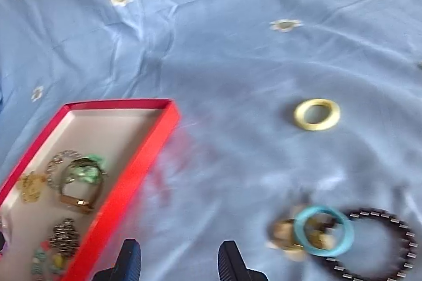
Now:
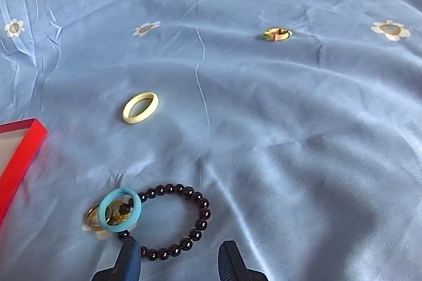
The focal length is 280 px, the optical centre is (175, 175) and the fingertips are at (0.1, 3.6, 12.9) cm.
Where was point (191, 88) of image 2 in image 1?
[372, 106]
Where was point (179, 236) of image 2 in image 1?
[387, 266]
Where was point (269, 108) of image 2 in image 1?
out of view
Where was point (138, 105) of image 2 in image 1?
[313, 111]
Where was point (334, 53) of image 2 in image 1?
out of view
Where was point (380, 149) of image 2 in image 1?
out of view
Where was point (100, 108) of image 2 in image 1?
[255, 103]
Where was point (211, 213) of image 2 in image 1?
[417, 245]
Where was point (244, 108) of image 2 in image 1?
out of view
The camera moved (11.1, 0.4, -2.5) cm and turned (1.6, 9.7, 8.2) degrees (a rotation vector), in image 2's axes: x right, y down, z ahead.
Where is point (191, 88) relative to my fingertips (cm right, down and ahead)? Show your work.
Match in image 1: (372, 106)
Lens distortion: too large to triangulate
Depth by eye ≈ 24.2 cm
Right of the camera ≈ 1.5 cm
Down from the camera ≈ -7.8 cm
Offset = (right, down, depth) - fingertips = (1.5, -7.8, 24.2) - (0.1, 3.6, 12.9) = (1.4, -11.4, 11.3) cm
Between the fingers? no
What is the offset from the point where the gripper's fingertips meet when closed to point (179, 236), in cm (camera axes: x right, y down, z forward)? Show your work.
Match in image 1: (387, 266)
Lens distortion: too large to triangulate
Depth by eye ≈ 17.2 cm
Right of the camera = (x - centre x) · depth / focal length = (179 - 175) · 17.2 / 280 = 0.2 cm
Down from the camera = (y - centre y) · depth / focal length = (236 - 175) · 17.2 / 280 = 3.7 cm
Offset = (right, down, depth) - fingertips = (0.2, 3.7, 17.2) - (0.1, 3.6, 12.9) = (0.1, 0.1, 4.3) cm
Between the fingers? no
